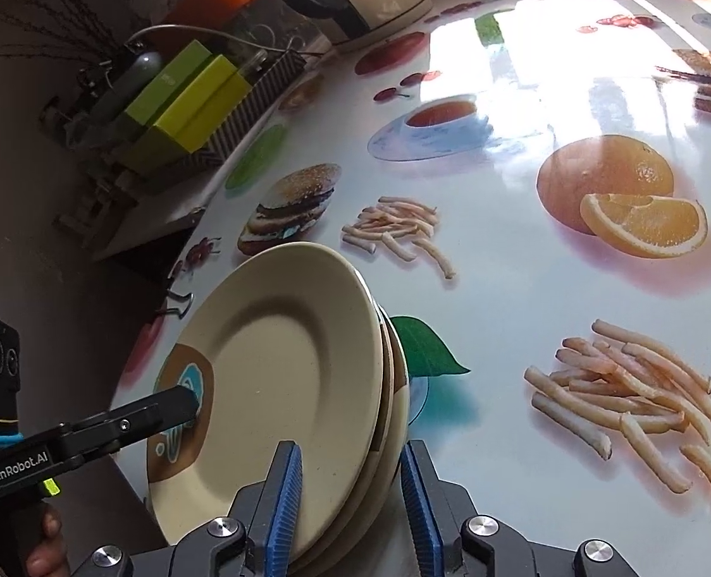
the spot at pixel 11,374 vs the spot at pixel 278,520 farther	The spot at pixel 11,374.
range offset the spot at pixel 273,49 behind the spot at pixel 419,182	331mm.
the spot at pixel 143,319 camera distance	992mm.
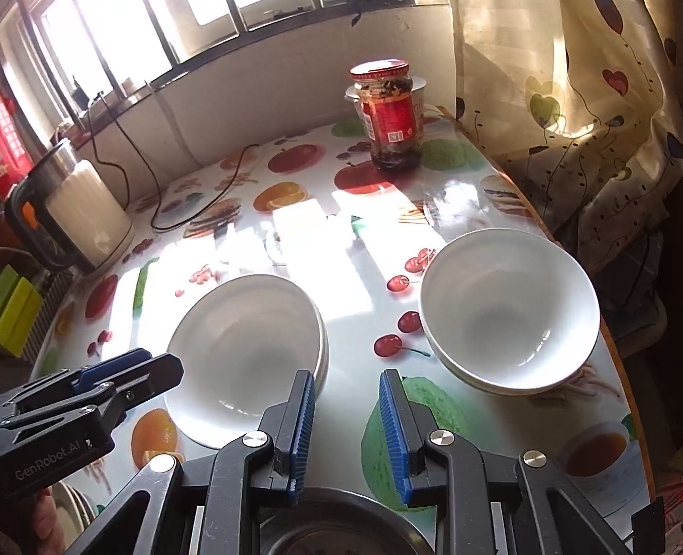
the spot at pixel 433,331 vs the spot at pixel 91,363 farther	The spot at pixel 91,363.
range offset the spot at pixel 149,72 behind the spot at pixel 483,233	231mm.
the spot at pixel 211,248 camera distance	364mm.
